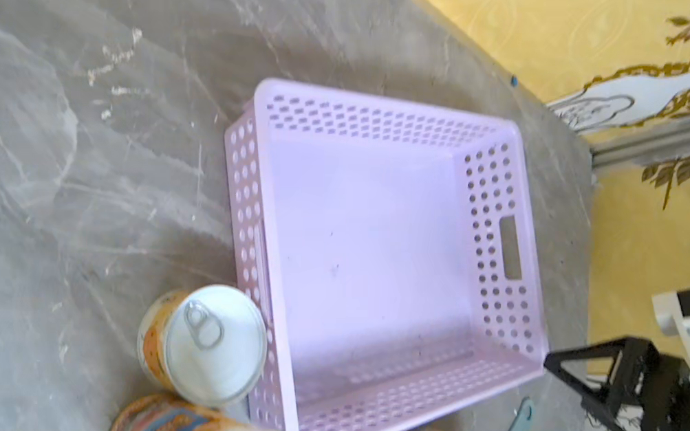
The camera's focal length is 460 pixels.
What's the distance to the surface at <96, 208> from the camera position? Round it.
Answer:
~31 cm
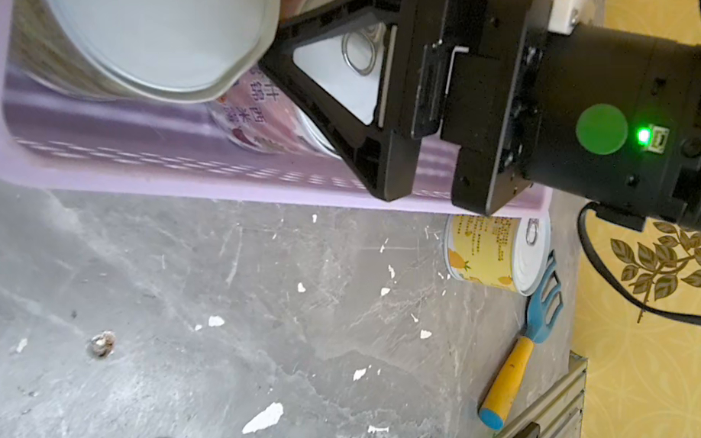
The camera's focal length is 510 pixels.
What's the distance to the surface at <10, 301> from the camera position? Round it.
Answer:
~20 cm
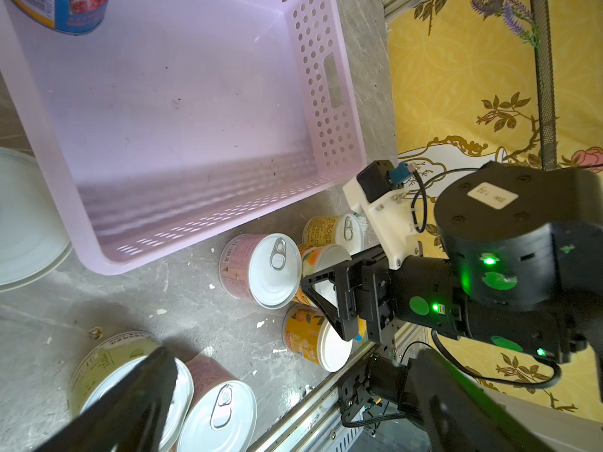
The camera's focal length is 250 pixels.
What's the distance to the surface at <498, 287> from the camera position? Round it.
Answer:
~15 cm
